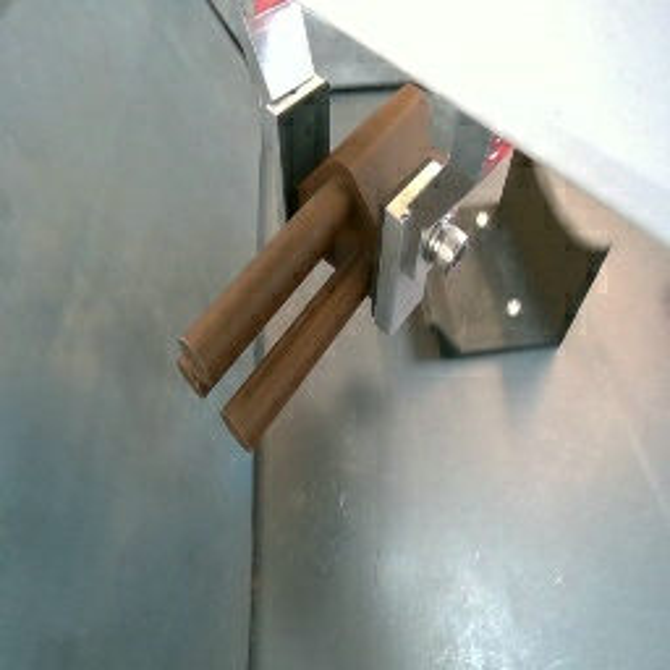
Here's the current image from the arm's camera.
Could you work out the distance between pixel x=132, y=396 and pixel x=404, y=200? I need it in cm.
It's about 17.5 cm.
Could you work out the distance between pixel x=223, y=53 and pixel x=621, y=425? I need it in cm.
It's about 45.4 cm.
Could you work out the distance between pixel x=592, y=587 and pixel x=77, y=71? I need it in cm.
It's about 40.9 cm.
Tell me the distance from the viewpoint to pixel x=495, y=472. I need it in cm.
Looks like 26.0 cm.
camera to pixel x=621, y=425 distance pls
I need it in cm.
27.2 cm.
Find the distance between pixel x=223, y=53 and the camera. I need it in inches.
I'd estimate 17.6 in.
